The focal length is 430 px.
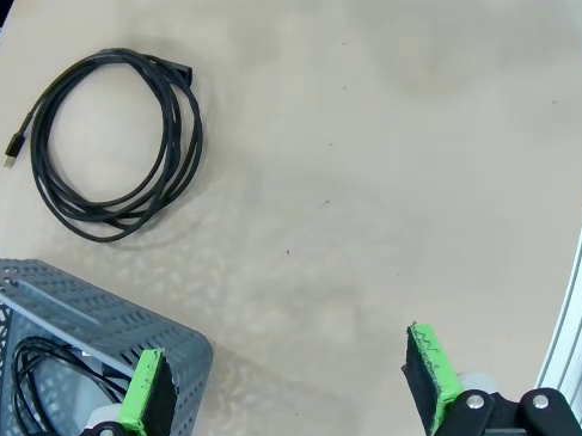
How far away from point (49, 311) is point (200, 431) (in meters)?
0.168

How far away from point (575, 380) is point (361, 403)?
0.609ft

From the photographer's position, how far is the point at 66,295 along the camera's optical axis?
0.281 metres

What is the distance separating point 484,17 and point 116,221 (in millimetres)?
345

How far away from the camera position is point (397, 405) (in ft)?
1.009

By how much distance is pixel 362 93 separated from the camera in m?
0.314

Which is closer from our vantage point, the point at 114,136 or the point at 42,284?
the point at 42,284

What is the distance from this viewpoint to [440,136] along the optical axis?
0.307 meters

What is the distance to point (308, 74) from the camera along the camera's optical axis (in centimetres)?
31.9

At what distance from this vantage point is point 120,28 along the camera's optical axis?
339mm

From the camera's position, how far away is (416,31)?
309mm

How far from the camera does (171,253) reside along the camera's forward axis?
33.1cm

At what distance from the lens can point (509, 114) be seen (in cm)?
30.0

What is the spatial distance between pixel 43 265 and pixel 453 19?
1.313 ft

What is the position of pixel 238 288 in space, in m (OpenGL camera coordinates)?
(-0.040, -0.054, -0.324)

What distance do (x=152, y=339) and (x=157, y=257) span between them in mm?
84

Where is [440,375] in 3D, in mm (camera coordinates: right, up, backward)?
(39, -41, -104)

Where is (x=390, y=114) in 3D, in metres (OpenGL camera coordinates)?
(0.074, 0.078, -0.311)

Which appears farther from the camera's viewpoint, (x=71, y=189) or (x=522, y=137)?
(x=71, y=189)

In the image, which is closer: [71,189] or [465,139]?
[465,139]

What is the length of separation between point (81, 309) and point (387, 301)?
21.8cm
